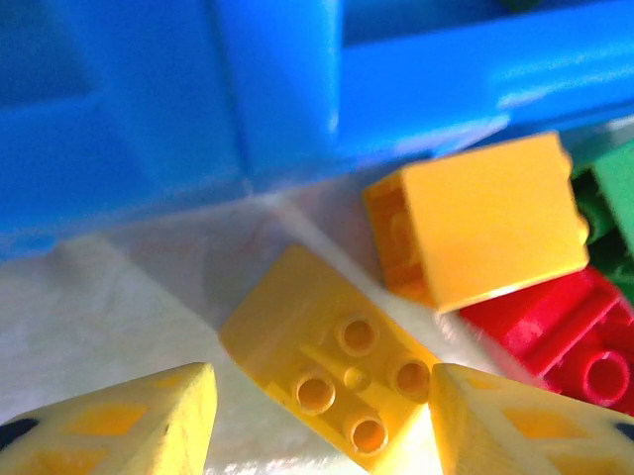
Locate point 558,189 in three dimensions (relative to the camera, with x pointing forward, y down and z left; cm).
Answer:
(8.7, -1.1, -5.4)

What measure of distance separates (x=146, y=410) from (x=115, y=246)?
49 mm

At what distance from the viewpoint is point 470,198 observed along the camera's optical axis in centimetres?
8.4

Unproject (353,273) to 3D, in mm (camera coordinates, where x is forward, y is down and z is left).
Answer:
(112, 10, -10)

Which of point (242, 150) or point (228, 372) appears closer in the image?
point (242, 150)

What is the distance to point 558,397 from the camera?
7.1 cm

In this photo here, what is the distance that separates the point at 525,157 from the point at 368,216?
0.140ft

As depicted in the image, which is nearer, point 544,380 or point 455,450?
point 455,450

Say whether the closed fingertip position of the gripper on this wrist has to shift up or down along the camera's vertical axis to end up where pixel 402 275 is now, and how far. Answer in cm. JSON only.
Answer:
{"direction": "up", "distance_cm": 2.0}

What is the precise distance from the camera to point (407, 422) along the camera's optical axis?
8.9 centimetres

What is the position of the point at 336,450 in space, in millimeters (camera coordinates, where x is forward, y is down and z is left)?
(110, 61, -5)

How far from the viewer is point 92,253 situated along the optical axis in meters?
0.101

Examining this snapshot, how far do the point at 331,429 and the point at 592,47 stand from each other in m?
0.087

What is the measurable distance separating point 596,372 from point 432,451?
0.164 feet

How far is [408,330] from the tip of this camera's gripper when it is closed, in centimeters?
3.2

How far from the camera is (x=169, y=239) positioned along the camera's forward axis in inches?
4.10

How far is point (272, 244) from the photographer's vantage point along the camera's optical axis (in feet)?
0.355

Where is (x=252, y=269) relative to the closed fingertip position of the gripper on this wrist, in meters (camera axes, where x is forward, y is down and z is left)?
(0.012, -0.021, 0.019)

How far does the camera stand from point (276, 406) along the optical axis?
10.8 centimetres

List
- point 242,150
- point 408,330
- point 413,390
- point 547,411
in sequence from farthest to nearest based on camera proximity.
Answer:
point 408,330 → point 413,390 → point 547,411 → point 242,150

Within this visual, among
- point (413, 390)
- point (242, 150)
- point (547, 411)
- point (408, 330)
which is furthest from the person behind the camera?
point (408, 330)

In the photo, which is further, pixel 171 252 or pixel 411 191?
pixel 171 252

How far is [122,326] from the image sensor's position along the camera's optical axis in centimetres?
10.2

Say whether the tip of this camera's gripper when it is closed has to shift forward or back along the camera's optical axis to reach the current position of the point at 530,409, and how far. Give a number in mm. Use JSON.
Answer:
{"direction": "back", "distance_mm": 26}

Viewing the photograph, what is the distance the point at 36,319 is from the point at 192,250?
0.140 ft

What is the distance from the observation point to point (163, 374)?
0.082 metres
